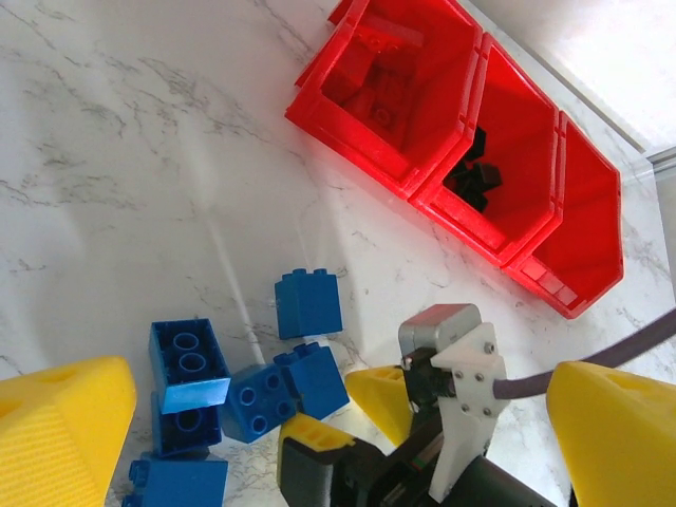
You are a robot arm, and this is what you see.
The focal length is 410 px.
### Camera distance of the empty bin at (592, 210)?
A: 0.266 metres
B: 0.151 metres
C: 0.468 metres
C

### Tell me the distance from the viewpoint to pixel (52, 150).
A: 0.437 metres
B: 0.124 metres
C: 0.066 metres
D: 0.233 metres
D

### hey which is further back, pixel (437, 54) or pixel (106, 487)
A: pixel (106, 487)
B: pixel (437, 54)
B

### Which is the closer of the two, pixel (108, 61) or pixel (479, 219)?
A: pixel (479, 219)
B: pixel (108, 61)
B

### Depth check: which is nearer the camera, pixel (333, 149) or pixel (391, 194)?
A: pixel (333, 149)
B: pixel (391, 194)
A

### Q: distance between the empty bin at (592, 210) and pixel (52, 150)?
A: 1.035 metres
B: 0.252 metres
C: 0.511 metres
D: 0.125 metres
C

